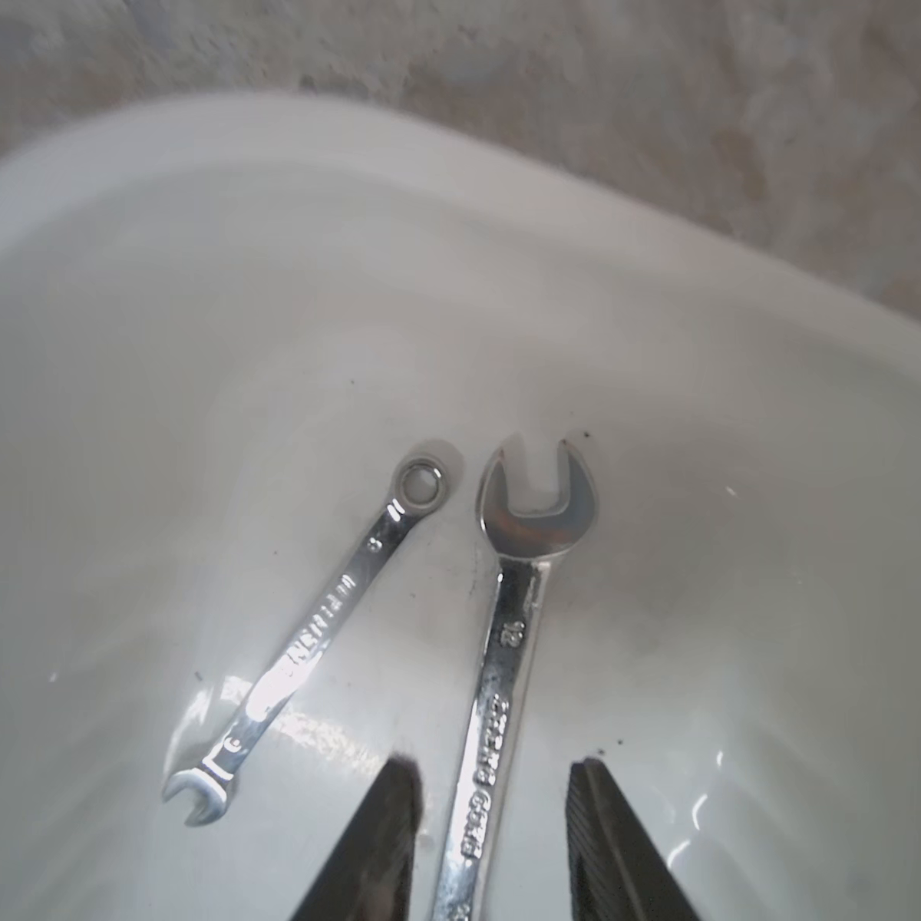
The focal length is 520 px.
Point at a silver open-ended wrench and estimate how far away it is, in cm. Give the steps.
Location: (209, 778)
Edge pixels: (197, 793), (441, 463)
Span in pixels = √((441 − 197)² + (793 − 463)²) = 410 px
Actual span ≈ 9.1 cm
Distance = focal length × actual span ÷ span in pixels = 520 × 9.1 ÷ 410 = 11.5 cm
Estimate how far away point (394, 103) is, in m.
0.107
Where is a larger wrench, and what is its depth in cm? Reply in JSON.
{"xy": [531, 542], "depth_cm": 12.0}
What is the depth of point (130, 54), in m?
0.103
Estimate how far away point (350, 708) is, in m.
0.123
